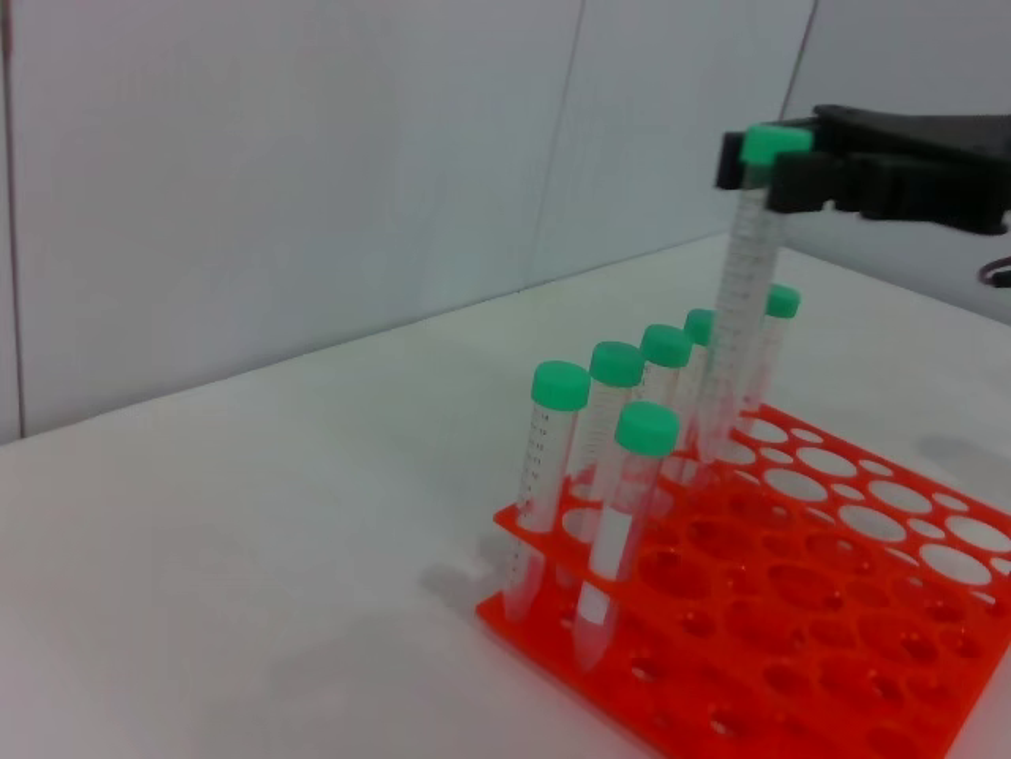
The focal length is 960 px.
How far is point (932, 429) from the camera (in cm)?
65.0
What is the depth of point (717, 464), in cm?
44.5
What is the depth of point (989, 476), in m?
0.602
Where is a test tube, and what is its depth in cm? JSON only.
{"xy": [559, 391], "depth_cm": 33.6}
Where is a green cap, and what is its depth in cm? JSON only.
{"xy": [648, 426], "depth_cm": 31.9}
